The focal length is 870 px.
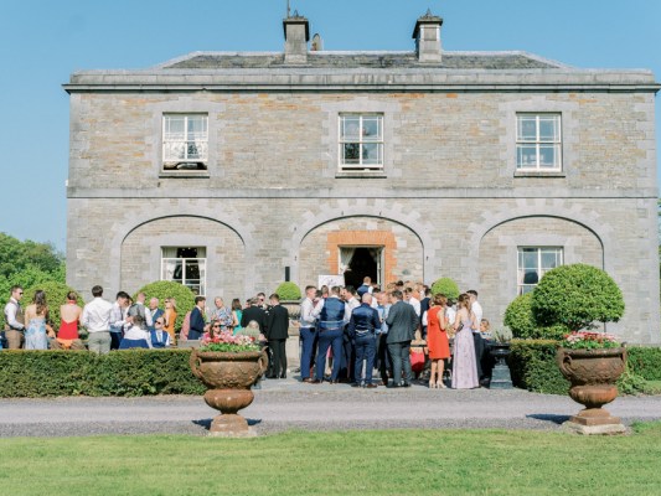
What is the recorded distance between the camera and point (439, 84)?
2437 centimetres

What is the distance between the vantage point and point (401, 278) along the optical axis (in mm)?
23879

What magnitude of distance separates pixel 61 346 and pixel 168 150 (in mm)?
8921

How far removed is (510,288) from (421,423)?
1342 cm

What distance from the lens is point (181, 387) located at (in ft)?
49.0

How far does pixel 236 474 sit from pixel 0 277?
246 feet

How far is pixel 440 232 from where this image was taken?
78.9 feet

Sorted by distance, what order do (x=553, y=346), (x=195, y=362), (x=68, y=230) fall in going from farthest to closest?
(x=68, y=230) > (x=553, y=346) > (x=195, y=362)

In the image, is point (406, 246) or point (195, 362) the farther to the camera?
point (406, 246)

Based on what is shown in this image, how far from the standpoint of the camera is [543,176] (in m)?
24.3

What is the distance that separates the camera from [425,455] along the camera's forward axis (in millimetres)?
8736

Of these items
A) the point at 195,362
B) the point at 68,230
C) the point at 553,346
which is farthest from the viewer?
the point at 68,230

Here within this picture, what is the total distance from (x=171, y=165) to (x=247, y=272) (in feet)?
12.2

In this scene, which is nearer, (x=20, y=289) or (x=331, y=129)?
(x=20, y=289)

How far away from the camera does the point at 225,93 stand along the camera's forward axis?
24.5 metres

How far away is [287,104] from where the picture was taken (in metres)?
24.5

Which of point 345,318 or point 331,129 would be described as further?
point 331,129

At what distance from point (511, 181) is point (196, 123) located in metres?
9.04

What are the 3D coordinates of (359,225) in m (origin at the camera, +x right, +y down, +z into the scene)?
(0.79, -0.64, 24.10)

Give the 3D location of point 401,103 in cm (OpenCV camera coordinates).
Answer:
(200, -408, 2447)

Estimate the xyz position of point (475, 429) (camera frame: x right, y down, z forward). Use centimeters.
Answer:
(177, 222, 1058)

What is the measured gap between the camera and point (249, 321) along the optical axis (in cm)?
1753

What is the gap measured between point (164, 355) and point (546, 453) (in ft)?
25.9
